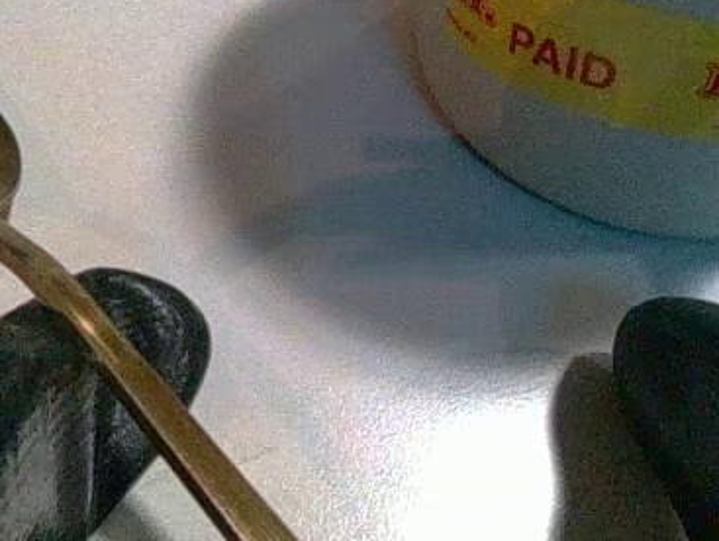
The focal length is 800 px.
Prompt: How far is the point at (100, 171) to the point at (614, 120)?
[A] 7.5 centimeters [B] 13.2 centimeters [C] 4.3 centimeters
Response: [A] 7.5 centimeters

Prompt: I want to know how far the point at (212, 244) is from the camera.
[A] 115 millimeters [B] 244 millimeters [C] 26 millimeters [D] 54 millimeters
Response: [A] 115 millimeters

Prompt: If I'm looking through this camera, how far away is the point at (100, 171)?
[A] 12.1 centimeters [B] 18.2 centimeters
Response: [A] 12.1 centimeters

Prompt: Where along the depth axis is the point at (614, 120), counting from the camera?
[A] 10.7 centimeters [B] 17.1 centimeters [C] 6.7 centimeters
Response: [A] 10.7 centimeters

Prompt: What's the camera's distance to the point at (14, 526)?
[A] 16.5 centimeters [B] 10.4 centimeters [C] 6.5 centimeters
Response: [C] 6.5 centimeters

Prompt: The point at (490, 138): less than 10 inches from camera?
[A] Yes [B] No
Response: [A] Yes

